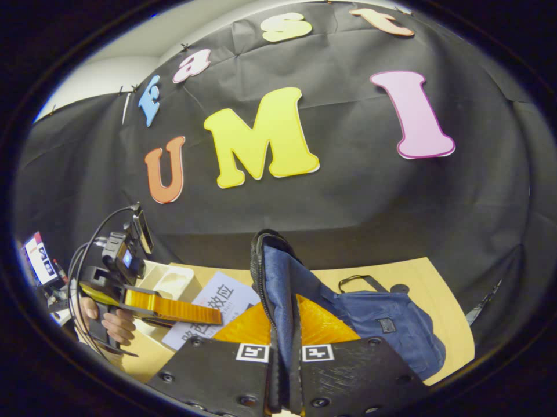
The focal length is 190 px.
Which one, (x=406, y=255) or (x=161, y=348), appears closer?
(x=161, y=348)

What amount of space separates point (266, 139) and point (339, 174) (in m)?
0.242

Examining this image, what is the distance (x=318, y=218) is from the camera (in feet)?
1.762

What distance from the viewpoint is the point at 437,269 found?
0.456m

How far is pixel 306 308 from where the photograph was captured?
0.108 m

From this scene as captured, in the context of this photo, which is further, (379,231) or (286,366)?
(379,231)

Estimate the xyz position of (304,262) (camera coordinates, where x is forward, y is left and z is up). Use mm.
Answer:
(606, -88, -202)

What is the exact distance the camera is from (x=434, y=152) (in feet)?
1.165

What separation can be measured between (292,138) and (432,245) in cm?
57.6

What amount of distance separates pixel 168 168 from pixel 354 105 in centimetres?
74.5

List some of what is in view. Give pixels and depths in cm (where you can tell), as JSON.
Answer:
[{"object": "schoolbag", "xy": [386, 330]}, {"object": "book", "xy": [215, 303]}, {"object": "table", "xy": [438, 289], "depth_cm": 33.8}]

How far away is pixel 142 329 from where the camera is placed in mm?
236

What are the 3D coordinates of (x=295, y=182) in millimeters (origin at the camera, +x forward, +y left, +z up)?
(537, -49, 85)

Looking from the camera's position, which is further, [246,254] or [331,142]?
[246,254]

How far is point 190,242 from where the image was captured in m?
0.757

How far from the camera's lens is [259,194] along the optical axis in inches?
23.11

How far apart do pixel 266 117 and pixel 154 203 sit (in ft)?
2.257

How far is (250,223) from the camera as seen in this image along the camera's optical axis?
0.621 m
